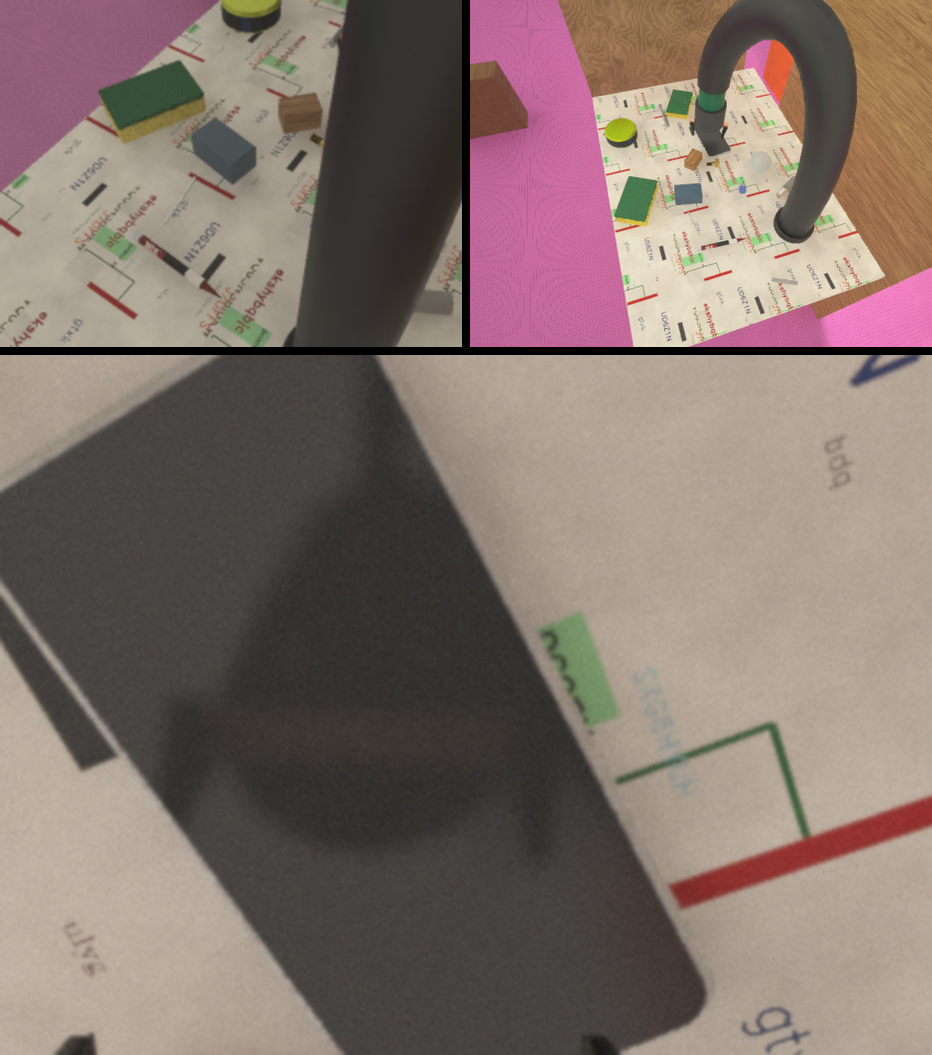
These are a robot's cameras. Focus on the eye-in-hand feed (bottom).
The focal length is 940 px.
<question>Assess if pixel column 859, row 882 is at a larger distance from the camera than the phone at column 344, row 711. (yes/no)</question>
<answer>Yes</answer>
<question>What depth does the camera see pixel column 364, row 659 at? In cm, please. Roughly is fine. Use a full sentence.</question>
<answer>From the viewpoint of this photo, pixel column 364, row 659 is 14 cm away.</answer>
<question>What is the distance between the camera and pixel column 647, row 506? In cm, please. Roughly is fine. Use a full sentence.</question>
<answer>Along the camera's viewing axis, pixel column 647, row 506 is 15 cm out.</answer>
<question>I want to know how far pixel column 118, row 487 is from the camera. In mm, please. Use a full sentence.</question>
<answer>Looking through the camera, pixel column 118, row 487 is about 129 mm away.</answer>
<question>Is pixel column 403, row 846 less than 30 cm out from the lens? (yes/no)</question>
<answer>Yes</answer>
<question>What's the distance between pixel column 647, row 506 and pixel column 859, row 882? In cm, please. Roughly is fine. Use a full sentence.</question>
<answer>The vector from pixel column 647, row 506 to pixel column 859, row 882 has a length of 8 cm.</answer>
